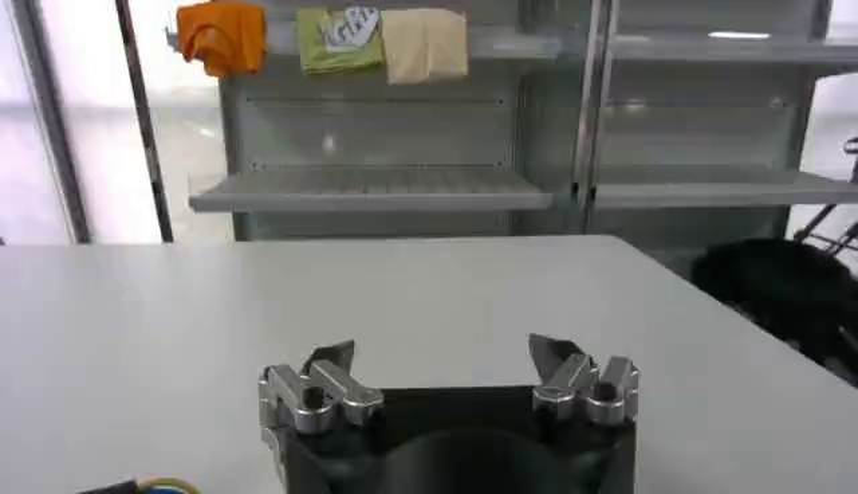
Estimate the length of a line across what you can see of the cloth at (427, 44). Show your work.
Real size ≈ 18.6 cm
Endpoints: (384, 47), (465, 43)
Size in pixels = √((465 − 384)² + (47 − 43)²) = 81 px
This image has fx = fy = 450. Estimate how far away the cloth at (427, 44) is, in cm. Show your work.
Depth = focal length × real size / size in pixels = 450 × 18.6 / 81 = 103.3 cm
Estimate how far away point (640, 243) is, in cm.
155.0
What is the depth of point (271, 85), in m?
1.34
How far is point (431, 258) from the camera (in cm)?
53.0
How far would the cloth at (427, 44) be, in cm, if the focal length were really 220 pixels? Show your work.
Depth = focal length × real size / size in pixels = 220 × 18.6 / 81 = 50.5 cm
